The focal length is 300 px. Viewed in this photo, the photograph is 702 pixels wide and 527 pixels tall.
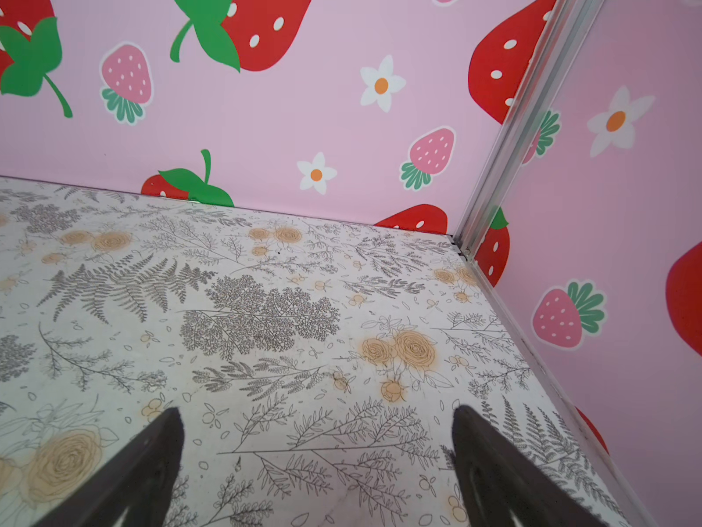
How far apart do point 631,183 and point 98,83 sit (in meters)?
0.636

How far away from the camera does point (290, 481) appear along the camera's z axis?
19.4 centimetres

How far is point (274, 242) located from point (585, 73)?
16.54 inches

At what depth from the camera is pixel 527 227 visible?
0.436m

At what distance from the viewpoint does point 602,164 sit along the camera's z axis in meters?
0.344

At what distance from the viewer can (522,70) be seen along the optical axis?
42.3 centimetres

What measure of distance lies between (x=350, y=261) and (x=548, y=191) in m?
0.268

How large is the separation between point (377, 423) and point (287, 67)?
406 mm

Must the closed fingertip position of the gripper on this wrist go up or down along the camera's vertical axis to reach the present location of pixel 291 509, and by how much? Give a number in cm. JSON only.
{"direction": "down", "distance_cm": 9.4}

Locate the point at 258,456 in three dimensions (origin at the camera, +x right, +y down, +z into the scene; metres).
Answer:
(-0.064, 0.124, 0.200)

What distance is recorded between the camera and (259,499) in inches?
7.16

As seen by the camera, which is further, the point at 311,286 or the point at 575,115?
the point at 575,115

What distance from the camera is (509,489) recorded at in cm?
7.3

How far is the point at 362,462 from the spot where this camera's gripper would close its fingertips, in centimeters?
14.7

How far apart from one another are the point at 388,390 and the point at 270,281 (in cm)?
16.6

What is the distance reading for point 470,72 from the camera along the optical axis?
16.38 inches

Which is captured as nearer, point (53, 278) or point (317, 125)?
point (53, 278)

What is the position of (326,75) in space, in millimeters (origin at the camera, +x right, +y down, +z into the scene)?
(-35, -239, 395)

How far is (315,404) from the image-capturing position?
0.777 ft

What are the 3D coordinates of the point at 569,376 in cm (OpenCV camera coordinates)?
(23.6, 11.5, 35.5)

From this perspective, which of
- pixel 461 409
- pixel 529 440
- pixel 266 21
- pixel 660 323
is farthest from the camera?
pixel 266 21

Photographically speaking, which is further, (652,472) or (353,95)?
(353,95)

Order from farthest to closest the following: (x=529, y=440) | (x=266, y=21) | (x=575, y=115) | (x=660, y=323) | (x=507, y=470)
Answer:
(x=575, y=115), (x=266, y=21), (x=660, y=323), (x=529, y=440), (x=507, y=470)

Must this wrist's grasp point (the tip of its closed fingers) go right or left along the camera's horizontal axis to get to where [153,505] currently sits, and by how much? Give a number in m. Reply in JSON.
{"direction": "left", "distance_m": 0.041}

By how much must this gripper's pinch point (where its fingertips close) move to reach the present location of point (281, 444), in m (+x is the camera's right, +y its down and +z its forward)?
(-0.038, 0.072, 0.115)

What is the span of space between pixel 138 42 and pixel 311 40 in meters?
0.223

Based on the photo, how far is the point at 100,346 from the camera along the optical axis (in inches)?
8.94
